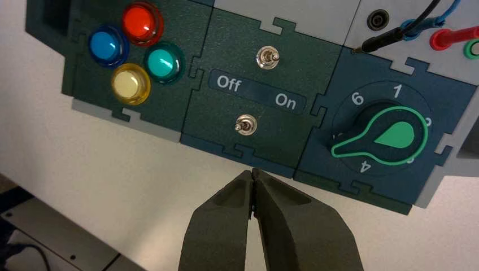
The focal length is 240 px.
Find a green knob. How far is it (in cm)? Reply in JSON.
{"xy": [395, 136], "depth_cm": 16.3}
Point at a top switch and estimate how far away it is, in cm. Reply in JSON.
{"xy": [268, 58], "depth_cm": 18.0}
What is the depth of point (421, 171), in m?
0.187
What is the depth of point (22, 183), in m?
0.320
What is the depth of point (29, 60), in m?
0.272
